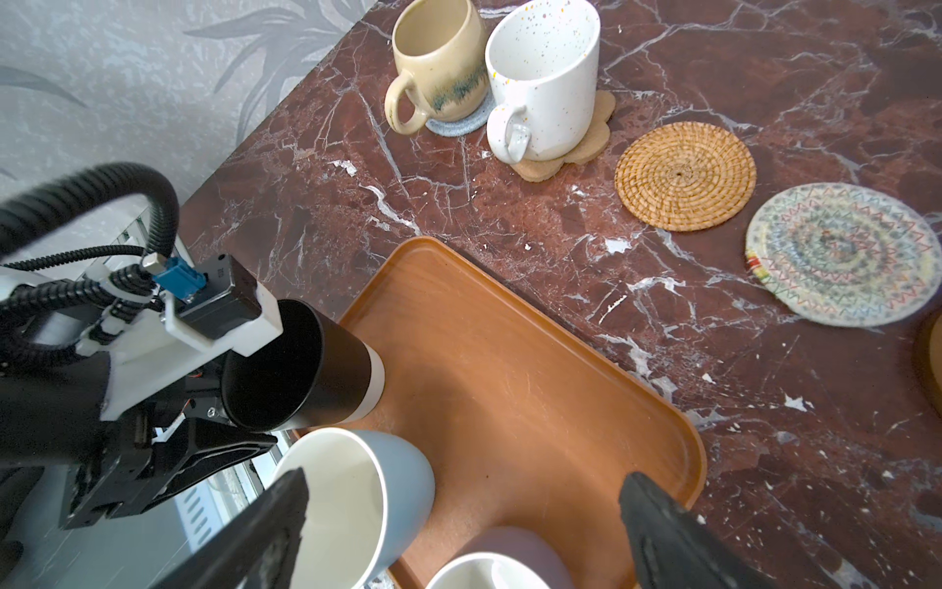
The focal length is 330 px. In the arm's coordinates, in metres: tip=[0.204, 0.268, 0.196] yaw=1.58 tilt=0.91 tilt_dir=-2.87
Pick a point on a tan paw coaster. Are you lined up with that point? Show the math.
Tan paw coaster: pixel (535, 170)
Where the gripper would land if it went straight down: (530, 462)
Offset right in the image ≈ 0.027 m
Offset up in the image ≈ 0.253 m
Image right, in the arm's axes = (cos(yaw), sin(yaw)) = (cos(1.58), sin(1.58)) = (-0.009, 1.000)
Image up, in the arm's axes = (-sin(yaw), cos(yaw)) = (-1.000, -0.009)
Move = offset right * image right + offset up * image up = 0.027 * (-0.009, 1.000) + 0.253 * (-1.000, -0.009) = (-0.253, 0.025) m
Goal = tip + move = (0.204, 0.268) + (-0.253, 0.025) = (-0.049, 0.293) m
Distance to move = sqrt((-0.253)^2 + 0.025^2) = 0.254 m
Lined up (within 0.02 m)? 0.254 >= 0.02, so no
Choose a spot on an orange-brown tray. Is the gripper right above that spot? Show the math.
Orange-brown tray: pixel (531, 424)
Where the gripper would land if it went straight down: (530, 462)
Offset right in the image ≈ 0.003 m
Offset up in the image ≈ 0.025 m
Image right, in the arm's axes = (cos(yaw), sin(yaw)) = (cos(1.58), sin(1.58)) = (-0.009, 1.000)
Image up, in the arm's axes = (-sin(yaw), cos(yaw)) = (-1.000, -0.009)
Move = offset right * image right + offset up * image up = 0.003 * (-0.009, 1.000) + 0.025 * (-1.000, -0.009) = (-0.025, 0.003) m
Goal = tip + move = (0.204, 0.268) + (-0.025, 0.003) = (0.179, 0.271) m
Distance to move = sqrt((-0.025)^2 + 0.003^2) = 0.025 m
Lined up (within 0.02 m)? 0.025 >= 0.02, so no
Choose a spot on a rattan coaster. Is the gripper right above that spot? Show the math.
Rattan coaster: pixel (685, 173)
Where the gripper would land if it went straight down: (530, 462)
Offset right in the image ≈ 0.155 m
Offset up in the image ≈ 0.218 m
Image right, in the arm's axes = (cos(yaw), sin(yaw)) = (cos(1.58), sin(1.58)) = (-0.009, 1.000)
Image up, in the arm's axes = (-sin(yaw), cos(yaw)) = (-1.000, -0.009)
Move = offset right * image right + offset up * image up = 0.155 * (-0.009, 1.000) + 0.218 * (-1.000, -0.009) = (-0.219, 0.153) m
Goal = tip + move = (0.204, 0.268) + (-0.219, 0.153) = (-0.015, 0.421) m
Distance to move = sqrt((-0.219)^2 + 0.153^2) = 0.267 m
Lined up (within 0.02 m)? 0.267 >= 0.02, so no
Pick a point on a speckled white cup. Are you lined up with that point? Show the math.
Speckled white cup: pixel (541, 54)
Where the gripper would land if it went straight down: (530, 462)
Offset right in the image ≈ 0.047 m
Offset up in the image ≈ 0.330 m
Image right, in the arm's axes = (cos(yaw), sin(yaw)) = (cos(1.58), sin(1.58)) = (-0.009, 1.000)
Image up, in the arm's axes = (-sin(yaw), cos(yaw)) = (-1.000, -0.009)
Move = offset right * image right + offset up * image up = 0.047 * (-0.009, 1.000) + 0.330 * (-1.000, -0.009) = (-0.330, 0.044) m
Goal = tip + move = (0.204, 0.268) + (-0.330, 0.044) = (-0.126, 0.312) m
Distance to move = sqrt((-0.330)^2 + 0.044^2) = 0.333 m
Lined up (within 0.02 m)? 0.333 >= 0.02, so no
